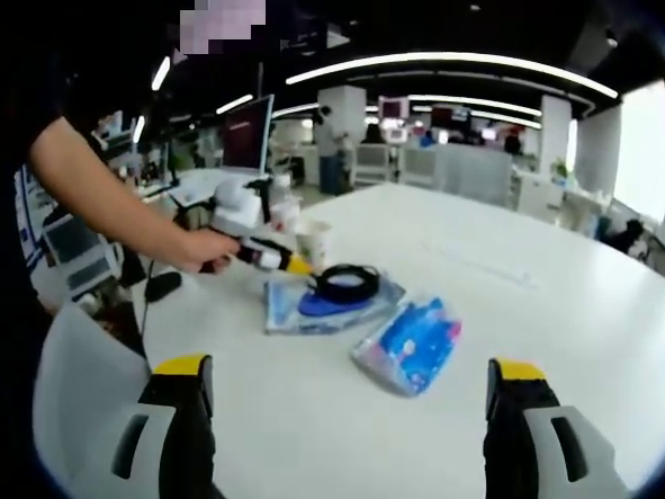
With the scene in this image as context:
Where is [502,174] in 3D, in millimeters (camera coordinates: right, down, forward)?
(878, -403, 969)

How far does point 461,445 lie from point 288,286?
0.35 m

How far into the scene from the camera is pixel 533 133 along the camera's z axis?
339.2cm

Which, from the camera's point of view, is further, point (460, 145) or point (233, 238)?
point (460, 145)

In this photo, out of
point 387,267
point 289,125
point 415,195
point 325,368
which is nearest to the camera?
point 325,368

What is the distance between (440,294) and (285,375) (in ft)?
0.94

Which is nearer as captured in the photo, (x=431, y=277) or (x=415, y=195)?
(x=431, y=277)

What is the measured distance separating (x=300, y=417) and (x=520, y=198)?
3.07m

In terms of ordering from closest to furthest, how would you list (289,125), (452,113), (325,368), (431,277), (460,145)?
(325,368) < (431,277) < (460,145) < (452,113) < (289,125)

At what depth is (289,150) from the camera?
4.18 metres

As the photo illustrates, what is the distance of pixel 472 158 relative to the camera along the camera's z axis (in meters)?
1.05

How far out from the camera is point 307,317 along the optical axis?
345 millimetres

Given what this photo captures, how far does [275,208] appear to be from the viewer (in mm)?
474

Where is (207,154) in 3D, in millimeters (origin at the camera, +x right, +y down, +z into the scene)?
(-2960, -2224, 4755)

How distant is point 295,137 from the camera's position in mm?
4860

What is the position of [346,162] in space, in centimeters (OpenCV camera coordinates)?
(19.8, -133.9, 351.7)

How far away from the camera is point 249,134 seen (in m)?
0.66

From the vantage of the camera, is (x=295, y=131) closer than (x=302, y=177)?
No

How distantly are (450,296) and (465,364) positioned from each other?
0.477 feet

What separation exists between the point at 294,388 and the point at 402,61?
18.550 ft

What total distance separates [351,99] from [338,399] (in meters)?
5.73

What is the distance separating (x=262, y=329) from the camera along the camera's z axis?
1.087ft

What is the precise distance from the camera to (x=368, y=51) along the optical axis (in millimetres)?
3215
